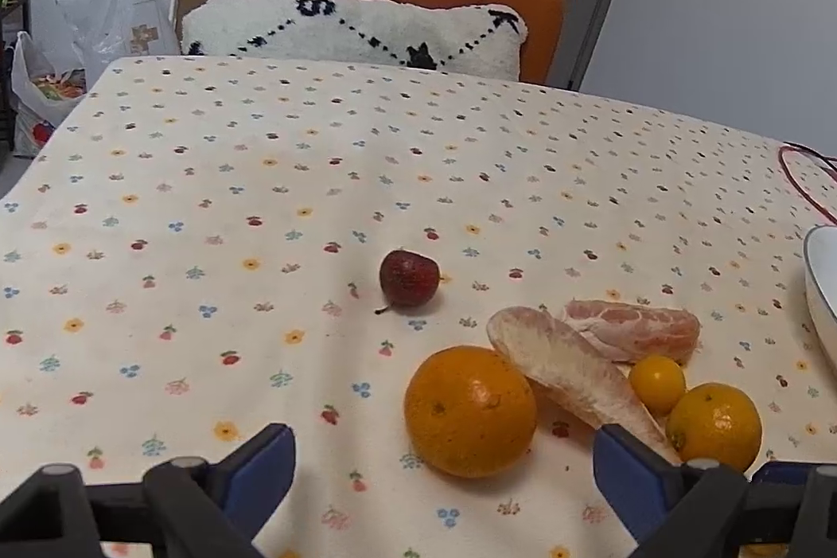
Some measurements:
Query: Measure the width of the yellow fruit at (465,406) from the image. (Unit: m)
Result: Roughly 0.042 metres.
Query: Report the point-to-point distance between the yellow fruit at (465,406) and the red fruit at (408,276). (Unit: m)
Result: Roughly 0.078 metres.
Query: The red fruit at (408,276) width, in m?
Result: Roughly 0.024 metres.
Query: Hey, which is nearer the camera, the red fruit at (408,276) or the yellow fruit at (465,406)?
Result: The yellow fruit.
